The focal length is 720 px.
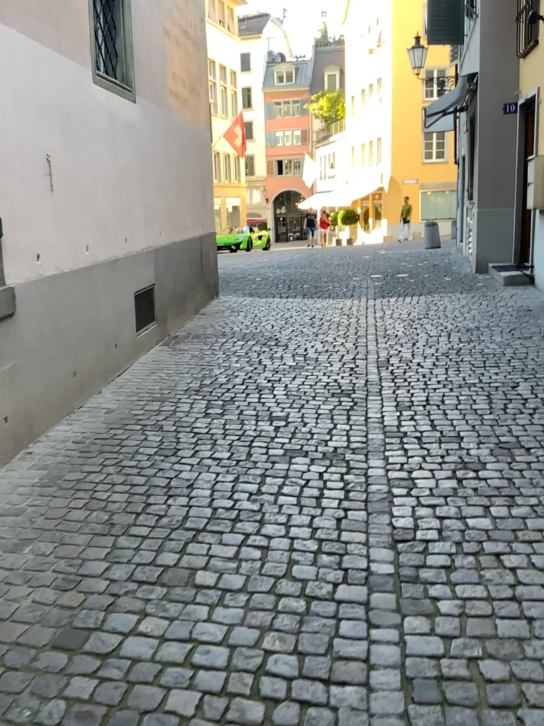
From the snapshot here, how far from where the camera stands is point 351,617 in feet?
7.50

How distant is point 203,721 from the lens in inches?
72.2

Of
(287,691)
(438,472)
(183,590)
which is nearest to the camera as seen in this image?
(287,691)

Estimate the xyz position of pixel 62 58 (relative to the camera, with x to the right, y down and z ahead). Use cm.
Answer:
(-131, -190, 436)

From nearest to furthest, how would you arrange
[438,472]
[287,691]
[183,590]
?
1. [287,691]
2. [183,590]
3. [438,472]

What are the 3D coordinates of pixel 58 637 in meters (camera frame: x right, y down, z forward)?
(-0.64, 0.82, 2.16)

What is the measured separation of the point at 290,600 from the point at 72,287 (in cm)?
283

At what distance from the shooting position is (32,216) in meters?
3.90

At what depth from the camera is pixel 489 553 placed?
2639 millimetres

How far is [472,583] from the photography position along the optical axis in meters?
2.44

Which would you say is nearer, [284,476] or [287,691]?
[287,691]

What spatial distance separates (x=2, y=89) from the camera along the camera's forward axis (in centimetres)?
351

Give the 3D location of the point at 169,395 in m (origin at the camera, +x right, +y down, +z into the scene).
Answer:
(-0.68, 0.21, 4.75)

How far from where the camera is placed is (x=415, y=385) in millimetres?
4962

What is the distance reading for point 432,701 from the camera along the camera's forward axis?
1909mm

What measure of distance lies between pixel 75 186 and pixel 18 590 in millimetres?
2952

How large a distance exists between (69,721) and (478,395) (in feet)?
11.3

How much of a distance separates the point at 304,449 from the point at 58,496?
1.29 m

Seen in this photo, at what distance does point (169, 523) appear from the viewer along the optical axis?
2927 mm

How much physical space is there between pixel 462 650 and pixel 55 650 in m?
1.17

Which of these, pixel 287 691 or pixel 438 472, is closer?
pixel 287 691

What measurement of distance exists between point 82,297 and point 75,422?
944 mm
